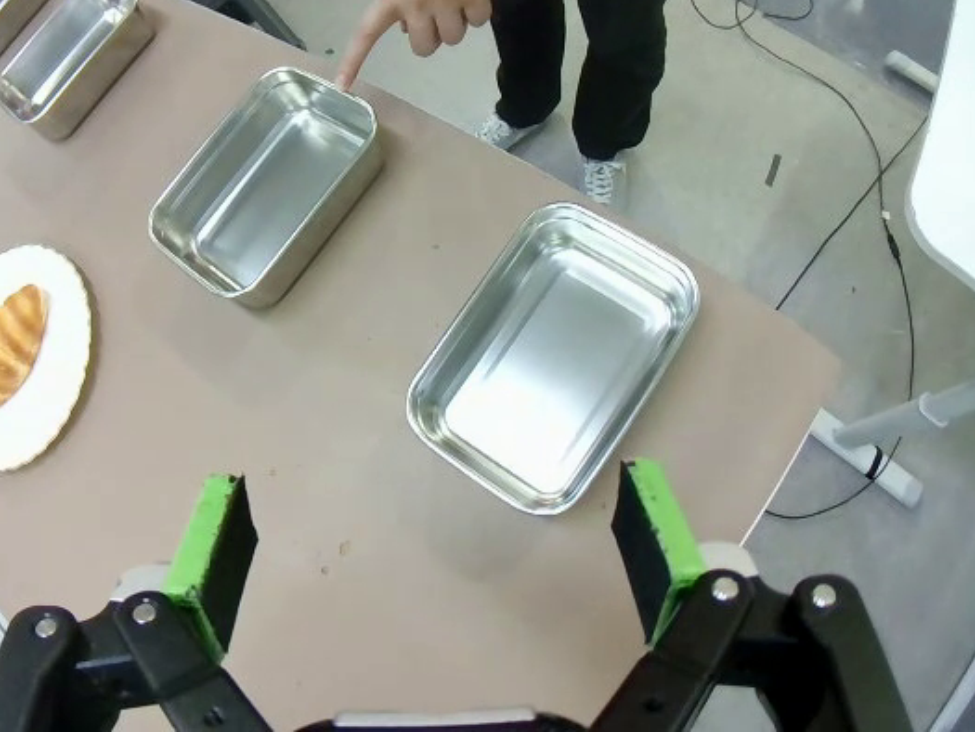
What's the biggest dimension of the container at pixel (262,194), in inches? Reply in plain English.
The longest measurement of the container at pixel (262,194) is around 7.6in.
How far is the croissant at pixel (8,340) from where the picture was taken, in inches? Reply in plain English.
The croissant at pixel (8,340) sits 21.4in from the camera.
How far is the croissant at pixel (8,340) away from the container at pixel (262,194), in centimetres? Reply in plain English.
The croissant at pixel (8,340) and the container at pixel (262,194) sit about 27.4cm from each other.
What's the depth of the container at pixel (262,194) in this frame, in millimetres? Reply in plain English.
The z-distance from the camera to the container at pixel (262,194) is 565mm.
